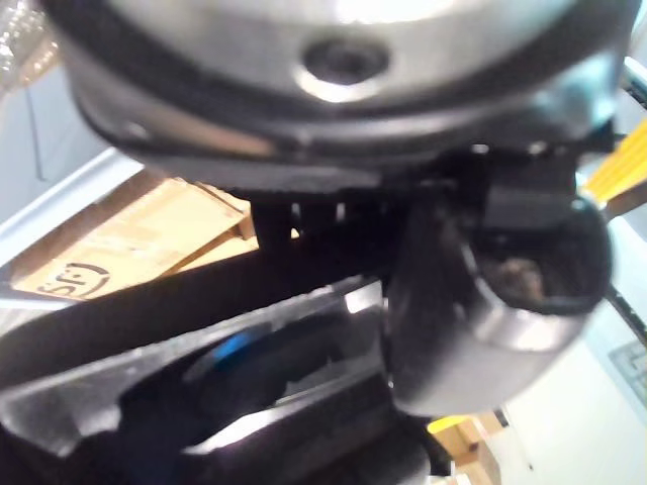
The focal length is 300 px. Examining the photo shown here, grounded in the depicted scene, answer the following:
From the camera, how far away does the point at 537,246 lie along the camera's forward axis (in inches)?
2.18

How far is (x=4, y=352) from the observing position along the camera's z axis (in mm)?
69

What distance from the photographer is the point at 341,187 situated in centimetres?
6.1

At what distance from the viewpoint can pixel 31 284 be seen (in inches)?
14.82

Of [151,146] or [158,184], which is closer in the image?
[151,146]

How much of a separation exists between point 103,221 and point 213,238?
0.461ft

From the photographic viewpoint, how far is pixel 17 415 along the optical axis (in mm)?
69

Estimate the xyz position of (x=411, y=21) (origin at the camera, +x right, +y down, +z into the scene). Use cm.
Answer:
(1.0, -3.3, 4.1)

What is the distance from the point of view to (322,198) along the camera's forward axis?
6.8cm

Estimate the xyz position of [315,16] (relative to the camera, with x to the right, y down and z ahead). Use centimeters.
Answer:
(-0.3, -3.3, 4.0)

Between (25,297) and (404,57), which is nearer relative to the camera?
(404,57)

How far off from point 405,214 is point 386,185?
35 millimetres

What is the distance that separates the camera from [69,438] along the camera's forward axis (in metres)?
0.08

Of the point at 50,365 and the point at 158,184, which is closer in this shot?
the point at 50,365

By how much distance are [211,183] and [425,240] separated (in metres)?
0.05

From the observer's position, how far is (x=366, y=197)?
65 millimetres

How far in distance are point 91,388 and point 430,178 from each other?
0.309 ft

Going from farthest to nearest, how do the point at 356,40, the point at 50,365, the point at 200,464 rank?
the point at 200,464 > the point at 50,365 > the point at 356,40

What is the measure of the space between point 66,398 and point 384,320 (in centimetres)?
8.2

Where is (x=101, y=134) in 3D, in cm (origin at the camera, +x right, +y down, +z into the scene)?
(-4.2, -2.2, 5.4)

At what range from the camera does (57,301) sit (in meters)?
0.41

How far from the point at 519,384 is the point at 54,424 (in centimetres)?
11.2

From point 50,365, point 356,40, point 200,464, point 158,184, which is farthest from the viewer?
point 158,184
